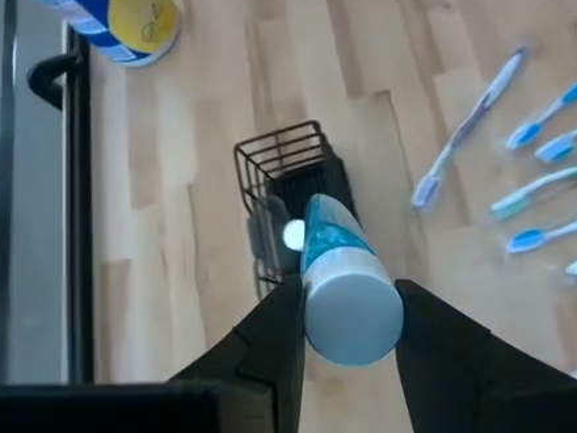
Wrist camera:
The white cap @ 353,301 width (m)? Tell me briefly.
Edge to edge, the white cap @ 353,301 spans 0.021 meters.
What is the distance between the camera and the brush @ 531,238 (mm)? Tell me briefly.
The brush @ 531,238 sits 327 millimeters from the camera.
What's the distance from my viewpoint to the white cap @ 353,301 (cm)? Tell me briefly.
From the viewpoint of this photo, the white cap @ 353,301 is 9.0 centimeters away.
